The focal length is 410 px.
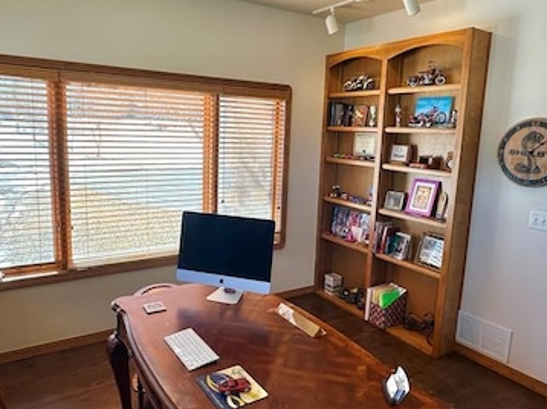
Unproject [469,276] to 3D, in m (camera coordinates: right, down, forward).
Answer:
(1.45, 0.54, 3.09)

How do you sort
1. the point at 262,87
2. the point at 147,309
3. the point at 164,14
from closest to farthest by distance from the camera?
the point at 147,309 < the point at 164,14 < the point at 262,87

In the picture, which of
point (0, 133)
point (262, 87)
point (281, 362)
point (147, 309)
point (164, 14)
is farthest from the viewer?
point (262, 87)

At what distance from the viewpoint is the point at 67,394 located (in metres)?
2.48

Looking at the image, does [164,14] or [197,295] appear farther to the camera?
[164,14]

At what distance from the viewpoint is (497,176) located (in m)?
2.88

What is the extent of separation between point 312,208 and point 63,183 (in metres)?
2.26

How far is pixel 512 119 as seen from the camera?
2771 millimetres

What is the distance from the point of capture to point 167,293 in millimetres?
2183

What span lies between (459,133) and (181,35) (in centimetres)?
216

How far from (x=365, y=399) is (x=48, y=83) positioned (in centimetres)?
263

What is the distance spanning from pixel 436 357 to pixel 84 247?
2.73 m

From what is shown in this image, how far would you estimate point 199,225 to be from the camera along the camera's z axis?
84.8 inches

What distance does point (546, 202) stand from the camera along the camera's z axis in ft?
8.68

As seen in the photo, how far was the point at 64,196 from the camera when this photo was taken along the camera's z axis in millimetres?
2803

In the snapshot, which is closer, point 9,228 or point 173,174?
point 9,228

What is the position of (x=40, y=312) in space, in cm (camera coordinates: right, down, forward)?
(-164, 75, 284)

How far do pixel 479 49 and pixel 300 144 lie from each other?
65.0 inches

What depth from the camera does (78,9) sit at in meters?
2.66

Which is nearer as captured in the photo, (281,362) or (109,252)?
(281,362)

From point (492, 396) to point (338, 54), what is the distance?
2.96 m

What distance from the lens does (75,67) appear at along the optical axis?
2677mm

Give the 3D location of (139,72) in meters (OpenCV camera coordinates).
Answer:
(-0.97, -0.96, 2.91)
